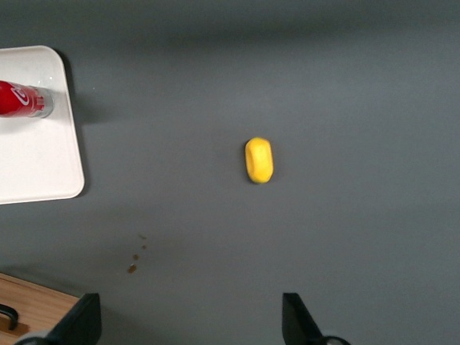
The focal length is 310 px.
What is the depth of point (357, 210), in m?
0.61
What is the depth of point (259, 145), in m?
0.54
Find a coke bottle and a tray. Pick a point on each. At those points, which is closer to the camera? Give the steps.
Coke bottle: pixel (2, 98), depth ≈ 41.9 cm
Tray: pixel (11, 160), depth ≈ 56.6 cm
Compare the depths: 41.9 < 56.6
Answer: coke bottle
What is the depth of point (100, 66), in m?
0.53
